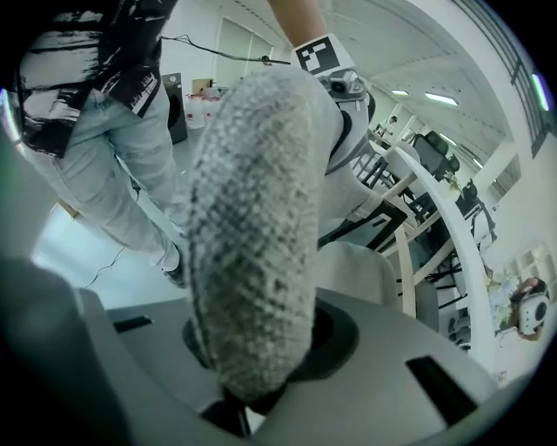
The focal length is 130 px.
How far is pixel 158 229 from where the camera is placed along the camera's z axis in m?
0.490

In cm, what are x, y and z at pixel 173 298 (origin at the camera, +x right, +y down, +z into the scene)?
(-58.1, 44.9, 55.7)

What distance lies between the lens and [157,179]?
0.390 m

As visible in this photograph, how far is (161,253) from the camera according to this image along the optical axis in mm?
486

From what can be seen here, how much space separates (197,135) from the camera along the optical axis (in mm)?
1505

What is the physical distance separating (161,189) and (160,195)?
3.3 cm

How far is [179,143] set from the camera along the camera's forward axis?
4.263 feet

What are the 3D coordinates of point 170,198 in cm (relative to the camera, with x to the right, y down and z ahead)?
(-47.5, -9.0, 48.6)

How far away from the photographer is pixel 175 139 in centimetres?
126.3

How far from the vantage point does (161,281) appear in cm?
58.4

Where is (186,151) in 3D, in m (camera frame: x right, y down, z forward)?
(-1.036, -0.773, 1.234)

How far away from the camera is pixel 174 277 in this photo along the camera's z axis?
56.2 cm

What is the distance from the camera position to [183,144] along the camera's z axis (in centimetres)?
130.8
